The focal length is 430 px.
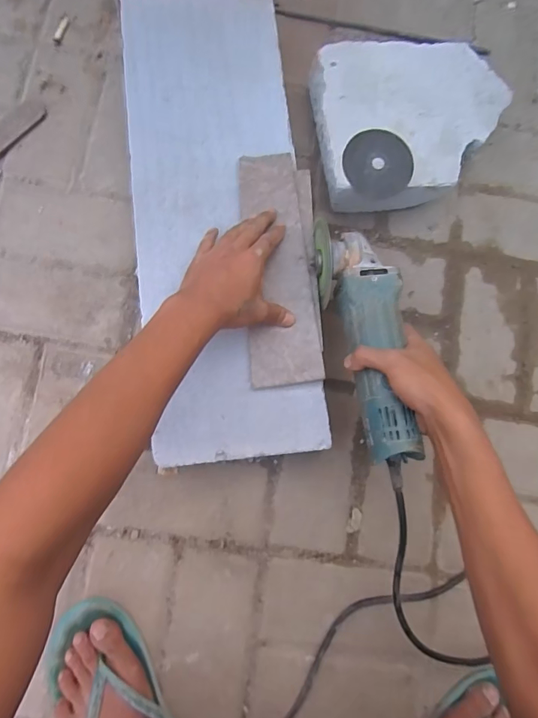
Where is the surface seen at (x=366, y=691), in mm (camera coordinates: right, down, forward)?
(117, 397, 516)

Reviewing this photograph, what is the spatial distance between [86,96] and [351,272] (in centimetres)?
45.3

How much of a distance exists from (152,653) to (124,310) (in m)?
0.414

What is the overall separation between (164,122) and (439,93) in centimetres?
34.5

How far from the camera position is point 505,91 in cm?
55.0

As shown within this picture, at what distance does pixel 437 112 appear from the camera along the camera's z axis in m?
0.544

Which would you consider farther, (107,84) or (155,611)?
(107,84)

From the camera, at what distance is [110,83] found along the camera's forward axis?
1.957 feet

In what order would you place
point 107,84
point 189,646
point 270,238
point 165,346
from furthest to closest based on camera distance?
point 107,84 > point 189,646 > point 270,238 > point 165,346

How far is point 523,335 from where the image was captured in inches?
23.22

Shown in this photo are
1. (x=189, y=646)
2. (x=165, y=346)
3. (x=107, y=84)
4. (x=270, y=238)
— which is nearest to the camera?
(x=165, y=346)

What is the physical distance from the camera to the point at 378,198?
53.8cm

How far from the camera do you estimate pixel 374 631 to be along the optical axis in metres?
0.531

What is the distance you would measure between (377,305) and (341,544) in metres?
0.301

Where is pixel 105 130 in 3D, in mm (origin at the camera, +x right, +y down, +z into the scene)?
(-223, -311, 590)

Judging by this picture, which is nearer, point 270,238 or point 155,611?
point 270,238

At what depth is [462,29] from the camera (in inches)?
24.43

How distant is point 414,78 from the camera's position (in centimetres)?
53.9

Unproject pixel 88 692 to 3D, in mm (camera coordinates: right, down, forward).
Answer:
(-192, 355, 460)

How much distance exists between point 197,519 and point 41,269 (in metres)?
0.377

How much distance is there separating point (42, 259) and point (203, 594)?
0.468 metres

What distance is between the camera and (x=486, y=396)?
57.9 cm
